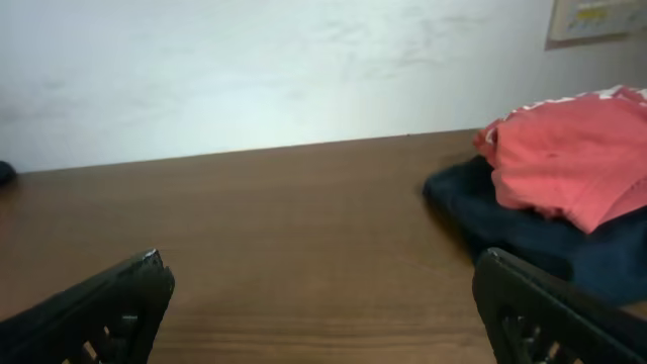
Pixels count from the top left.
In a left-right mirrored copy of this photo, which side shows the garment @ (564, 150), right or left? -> left
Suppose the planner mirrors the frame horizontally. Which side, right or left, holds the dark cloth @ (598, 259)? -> left
